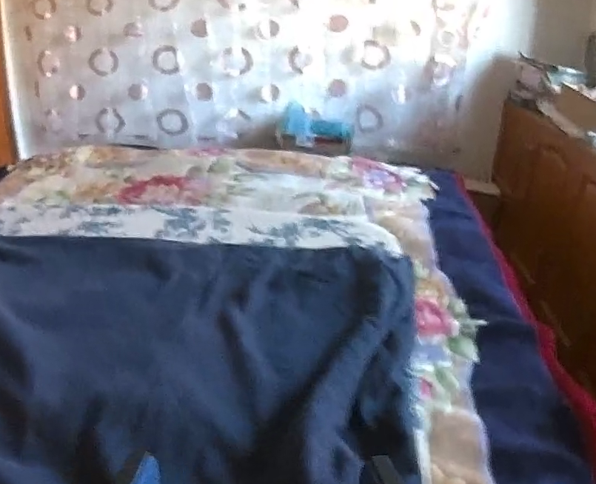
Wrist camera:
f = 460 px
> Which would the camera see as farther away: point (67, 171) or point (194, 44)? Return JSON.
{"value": "point (194, 44)"}
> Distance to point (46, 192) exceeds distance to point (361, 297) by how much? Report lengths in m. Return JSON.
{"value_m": 0.91}
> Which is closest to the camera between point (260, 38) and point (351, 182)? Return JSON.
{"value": "point (351, 182)"}
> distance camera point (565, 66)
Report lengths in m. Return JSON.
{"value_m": 1.89}
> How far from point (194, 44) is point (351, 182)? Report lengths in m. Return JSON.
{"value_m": 1.17}
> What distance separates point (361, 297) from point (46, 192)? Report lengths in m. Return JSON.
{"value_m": 1.21}
